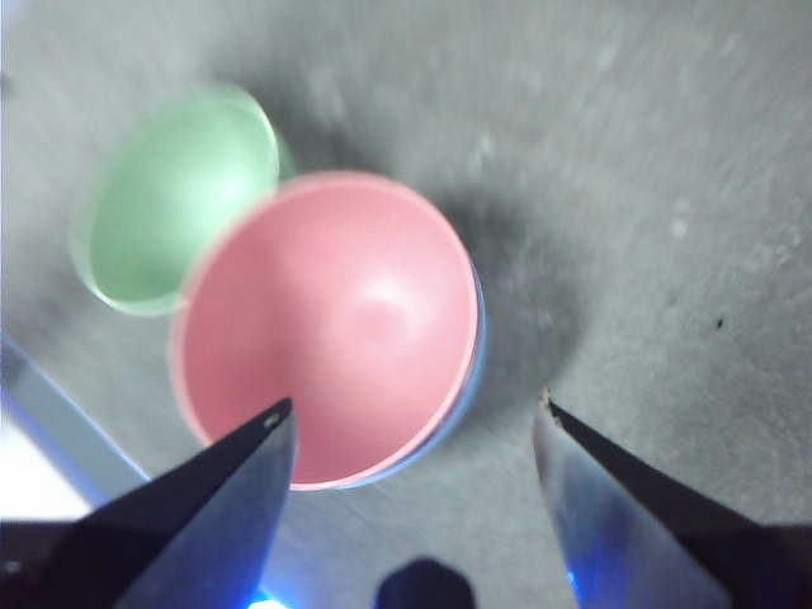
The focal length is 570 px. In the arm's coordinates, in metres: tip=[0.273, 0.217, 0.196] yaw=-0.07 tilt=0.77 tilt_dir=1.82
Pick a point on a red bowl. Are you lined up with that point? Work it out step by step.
Red bowl: at (331, 324)
Going straight down, the gripper lands at: (518, 470)
Error right in the image ≈ -0.106 m
Error up in the image ≈ 0.087 m
Image right, in the arm's axes = (cos(yaw), sin(yaw)) = (cos(-0.07), sin(-0.07)) = (0.998, -0.070)
Image up, in the arm's axes = (-sin(yaw), cos(yaw)) = (0.070, 0.998)
Move = error right · image right + error up · image up = -0.106 · (0.998, -0.070) + 0.087 · (0.070, 0.998) = (-0.100, 0.094) m
Goal = tip + move = (0.273, 0.217) + (-0.100, 0.094) = (0.173, 0.311) m
Distance to move = √((-0.100)² + 0.094²) = 0.137 m
Lined up (within 0.02 m)? 0.137 ≥ 0.02, so no
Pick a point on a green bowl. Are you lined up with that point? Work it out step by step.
Green bowl: at (179, 216)
Going straight down, the gripper lands at: (518, 470)
Error right in the image ≈ -0.232 m
Error up in the image ≈ 0.180 m
Image right, in the arm's axes = (cos(yaw), sin(yaw)) = (cos(-0.07), sin(-0.07)) = (0.998, -0.070)
Image up, in the arm's axes = (-sin(yaw), cos(yaw)) = (0.070, 0.998)
Move = error right · image right + error up · image up = -0.232 · (0.998, -0.070) + 0.180 · (0.070, 0.998) = (-0.219, 0.196) m
Goal = tip + move = (0.273, 0.217) + (-0.219, 0.196) = (0.054, 0.413) m
Distance to move = √((-0.219)² + 0.196²) = 0.294 m
Lined up (within 0.02 m)? 0.294 ≥ 0.02, so no
